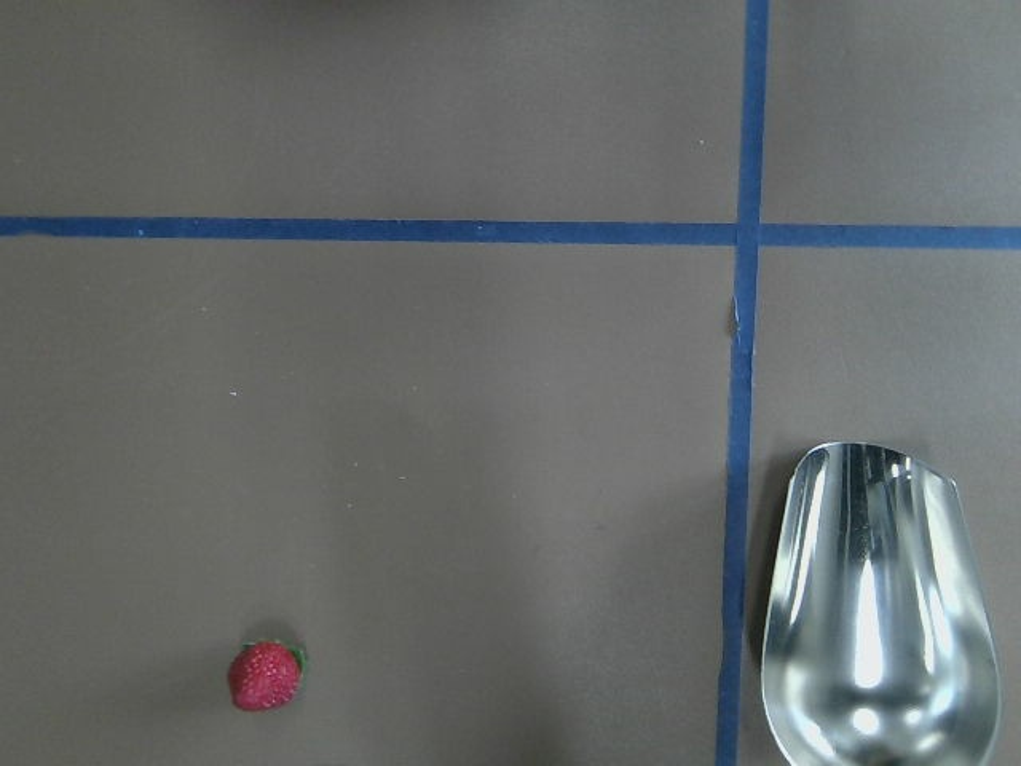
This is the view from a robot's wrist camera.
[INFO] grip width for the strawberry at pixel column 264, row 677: 32 mm
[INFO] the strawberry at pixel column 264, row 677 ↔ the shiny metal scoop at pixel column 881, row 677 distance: 276 mm
